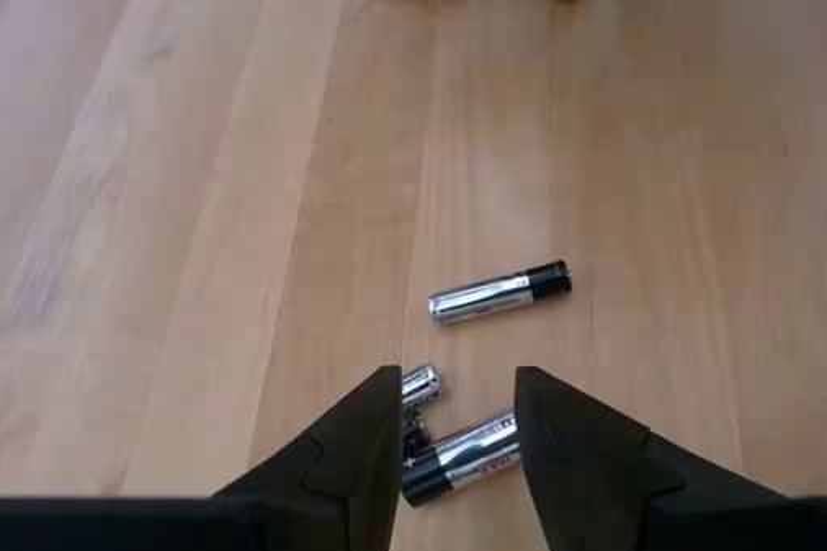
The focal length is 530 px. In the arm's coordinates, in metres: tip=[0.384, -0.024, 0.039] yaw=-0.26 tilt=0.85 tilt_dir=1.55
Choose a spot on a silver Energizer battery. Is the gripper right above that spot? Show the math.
Silver Energizer battery: at (468, 456)
Going straight down, the gripper lands at: (494, 432)
Error right in the picture: about -0.008 m
Error up in the picture: about -0.006 m
Picture right, in the arm's axes = (cos(yaw), sin(yaw)) = (cos(-0.26), sin(-0.26)) = (0.966, -0.257)
Picture up, in the arm's axes = (-sin(yaw), cos(yaw)) = (0.257, 0.966)
Move = error right * picture right + error up * picture up = -0.008 * (0.966, -0.257) + (-0.006) * (0.257, 0.966) = (-0.009, -0.004) m
Target = tip + move = (0.384, -0.024) + (-0.009, -0.004) = (0.375, -0.028) m
Distance to move = sqrt((-0.009)^2 + (-0.004)^2) = 0.010 m
Lined up (within 0.02 m)? 0.010 < 0.02, so yes
